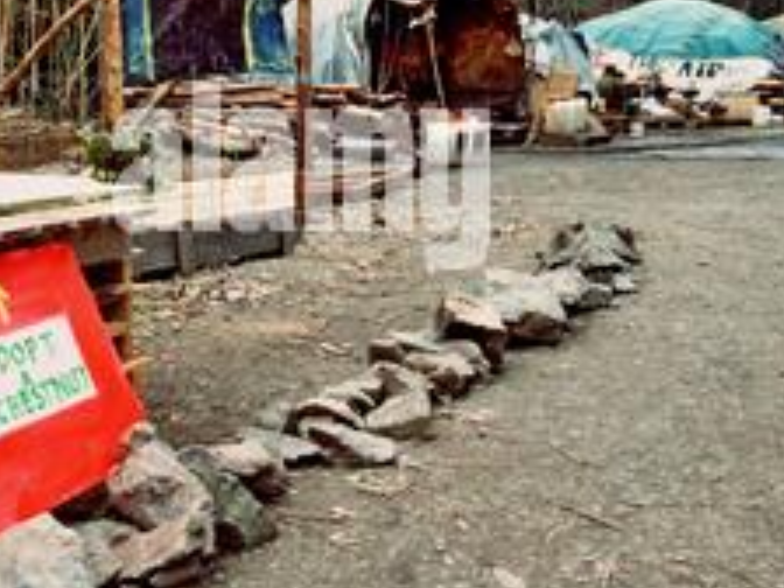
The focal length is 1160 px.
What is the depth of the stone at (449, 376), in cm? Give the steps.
Edge pixels: (404, 364), (480, 364)
Physical span ≈ 26.4 cm
Span in pixels = 480 − 404 = 76 px
Depth = focal length × physical span ÷ span in pixels = 1160 × 26.4 ÷ 76 = 402.9 cm
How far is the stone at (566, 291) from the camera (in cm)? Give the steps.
Edge pixels: (544, 271), (581, 309)
Physical span ≈ 24.6 cm
Span in pixels = √((581 − 544)² + (309 − 271)²) = 53 px
Depth = focal length × physical span ÷ span in pixels = 1160 × 24.6 ÷ 53 = 538.4 cm
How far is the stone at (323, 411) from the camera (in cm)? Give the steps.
Edge pixels: (291, 415), (356, 412)
Physical span ≈ 20.0 cm
Span in pixels = √((356 − 291)² + (415 − 412)²) = 65 px
Depth = focal length × physical span ÷ span in pixels = 1160 × 20.0 ÷ 65 = 356.9 cm
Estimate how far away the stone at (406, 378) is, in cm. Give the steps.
Edge pixels: (372, 361), (433, 397)
Physical span ≈ 23.7 cm
Span in pixels = √((433 − 372)² + (397 − 361)²) = 71 px
Depth = focal length × physical span ÷ span in pixels = 1160 × 23.7 ÷ 71 = 387.2 cm
